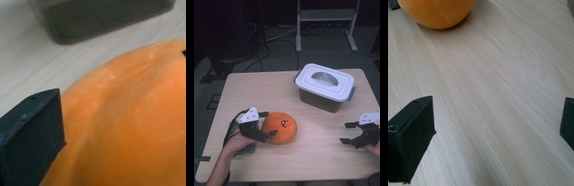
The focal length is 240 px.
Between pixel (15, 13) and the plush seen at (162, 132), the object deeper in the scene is pixel (15, 13).
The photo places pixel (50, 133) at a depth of 8.8 cm.
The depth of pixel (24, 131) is 7.3 cm.
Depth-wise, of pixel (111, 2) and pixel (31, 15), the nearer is pixel (111, 2).
